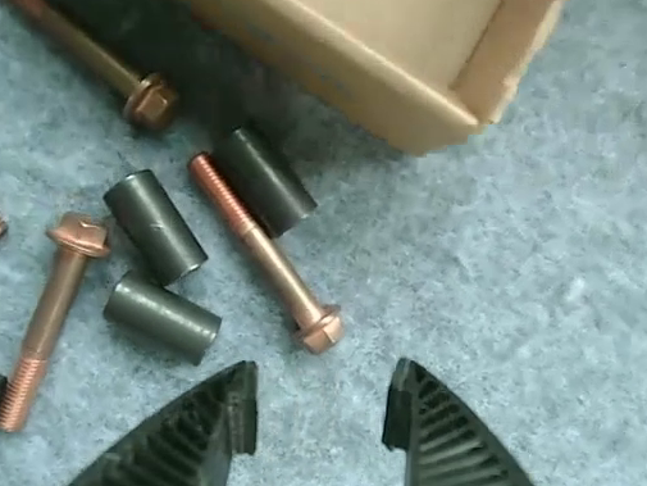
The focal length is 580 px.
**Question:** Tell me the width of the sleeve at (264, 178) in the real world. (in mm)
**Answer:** 18 millimeters

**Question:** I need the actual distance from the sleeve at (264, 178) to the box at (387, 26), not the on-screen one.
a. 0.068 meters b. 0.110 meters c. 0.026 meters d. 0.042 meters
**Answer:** a

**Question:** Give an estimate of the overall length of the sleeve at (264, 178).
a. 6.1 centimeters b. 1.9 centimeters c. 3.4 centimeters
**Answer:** c

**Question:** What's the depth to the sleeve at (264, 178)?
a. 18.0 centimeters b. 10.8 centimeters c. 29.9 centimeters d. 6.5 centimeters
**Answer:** a

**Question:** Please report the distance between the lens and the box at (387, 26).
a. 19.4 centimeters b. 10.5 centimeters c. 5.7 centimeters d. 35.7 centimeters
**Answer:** a

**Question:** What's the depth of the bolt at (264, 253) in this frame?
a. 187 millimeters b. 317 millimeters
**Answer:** a

